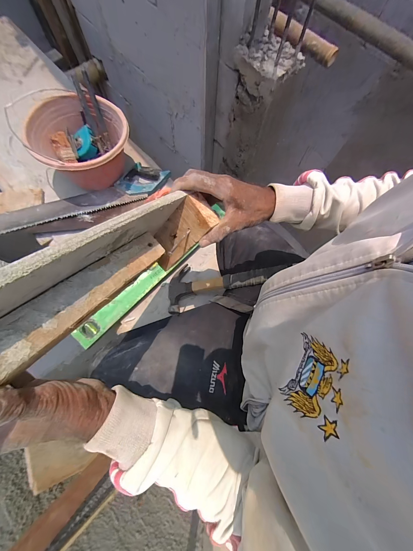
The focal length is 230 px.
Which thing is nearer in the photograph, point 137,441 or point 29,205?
point 137,441

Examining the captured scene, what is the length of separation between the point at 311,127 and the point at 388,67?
0.52 meters

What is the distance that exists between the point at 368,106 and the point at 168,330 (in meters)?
1.71

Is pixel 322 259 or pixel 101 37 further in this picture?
pixel 101 37

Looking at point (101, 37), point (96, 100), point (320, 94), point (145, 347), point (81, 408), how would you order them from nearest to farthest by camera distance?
point (81, 408)
point (145, 347)
point (96, 100)
point (101, 37)
point (320, 94)

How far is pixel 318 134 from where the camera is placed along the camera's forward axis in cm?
165.7

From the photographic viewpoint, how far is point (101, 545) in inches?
38.65

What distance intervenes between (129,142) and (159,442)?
83.6 centimetres

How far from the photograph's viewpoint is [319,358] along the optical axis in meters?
0.20

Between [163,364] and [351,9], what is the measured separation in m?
1.65

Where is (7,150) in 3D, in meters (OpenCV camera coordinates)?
(-0.631, -0.397, 0.740)

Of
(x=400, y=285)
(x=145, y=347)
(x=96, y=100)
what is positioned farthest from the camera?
(x=96, y=100)

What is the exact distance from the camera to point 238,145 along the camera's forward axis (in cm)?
61.3

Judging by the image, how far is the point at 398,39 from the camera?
1015 mm

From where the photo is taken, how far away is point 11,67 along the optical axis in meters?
0.83

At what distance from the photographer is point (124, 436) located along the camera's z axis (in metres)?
0.23

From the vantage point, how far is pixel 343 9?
1.04 meters

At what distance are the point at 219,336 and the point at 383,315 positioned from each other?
0.39 metres

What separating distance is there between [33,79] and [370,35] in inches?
56.24

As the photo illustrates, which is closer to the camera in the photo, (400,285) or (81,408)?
(400,285)

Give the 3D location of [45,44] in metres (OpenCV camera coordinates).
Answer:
(-0.767, -1.099, 1.109)

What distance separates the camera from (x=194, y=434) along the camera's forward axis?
27.5 cm

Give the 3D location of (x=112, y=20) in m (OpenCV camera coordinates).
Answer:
(-0.281, -0.764, 0.698)
